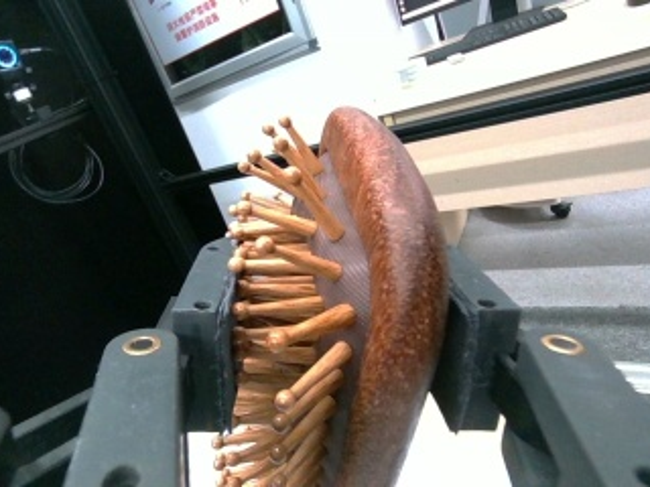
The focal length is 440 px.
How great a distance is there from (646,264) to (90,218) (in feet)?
5.738

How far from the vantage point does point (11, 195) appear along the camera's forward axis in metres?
1.192

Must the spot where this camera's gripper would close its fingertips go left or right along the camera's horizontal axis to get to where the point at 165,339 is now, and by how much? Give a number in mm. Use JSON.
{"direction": "left", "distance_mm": 25}

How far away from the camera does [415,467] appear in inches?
15.49

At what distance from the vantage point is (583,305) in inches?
54.11

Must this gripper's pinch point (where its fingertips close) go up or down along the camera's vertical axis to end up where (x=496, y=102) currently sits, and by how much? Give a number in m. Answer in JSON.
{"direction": "up", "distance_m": 0.290}

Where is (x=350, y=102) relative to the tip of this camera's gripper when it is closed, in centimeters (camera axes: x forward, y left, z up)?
(119.7, -7.3, 42.2)

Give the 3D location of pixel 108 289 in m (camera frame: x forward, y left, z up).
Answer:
(1.433, 0.734, -0.155)

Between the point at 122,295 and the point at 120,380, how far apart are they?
5.166 ft

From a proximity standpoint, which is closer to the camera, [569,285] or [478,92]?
[478,92]

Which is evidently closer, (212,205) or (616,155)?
(616,155)

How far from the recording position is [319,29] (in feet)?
4.065

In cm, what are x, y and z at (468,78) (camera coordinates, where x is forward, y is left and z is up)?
(113.5, -35.4, 41.4)

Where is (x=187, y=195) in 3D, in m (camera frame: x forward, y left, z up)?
(1.481, 0.473, 0.164)

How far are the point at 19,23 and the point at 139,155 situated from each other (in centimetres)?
47.5

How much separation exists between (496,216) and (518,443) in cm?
198.2

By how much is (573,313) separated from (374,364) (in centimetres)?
148.2

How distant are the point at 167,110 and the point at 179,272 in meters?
0.616

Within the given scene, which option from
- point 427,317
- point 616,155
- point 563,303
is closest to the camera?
point 427,317

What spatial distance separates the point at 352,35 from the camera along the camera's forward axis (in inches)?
47.90

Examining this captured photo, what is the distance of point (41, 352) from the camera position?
4.117 feet

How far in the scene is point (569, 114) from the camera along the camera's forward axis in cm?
116.3

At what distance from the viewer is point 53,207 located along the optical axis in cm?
128.8

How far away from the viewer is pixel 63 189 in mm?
1314

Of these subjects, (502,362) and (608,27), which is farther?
(608,27)

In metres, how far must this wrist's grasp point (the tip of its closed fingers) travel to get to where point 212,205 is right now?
1.472

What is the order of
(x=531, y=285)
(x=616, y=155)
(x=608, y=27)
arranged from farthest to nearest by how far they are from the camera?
(x=531, y=285), (x=616, y=155), (x=608, y=27)
